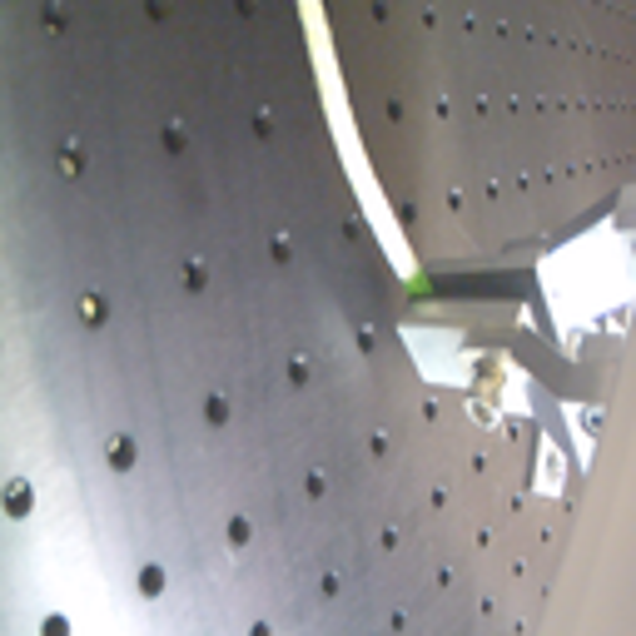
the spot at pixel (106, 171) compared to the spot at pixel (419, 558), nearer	the spot at pixel (106, 171)
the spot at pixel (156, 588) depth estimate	0.112m
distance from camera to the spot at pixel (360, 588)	0.148m
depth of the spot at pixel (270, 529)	0.130m
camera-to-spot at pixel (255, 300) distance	0.127m
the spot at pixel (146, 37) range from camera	0.109m
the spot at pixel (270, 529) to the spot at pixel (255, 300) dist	0.044m
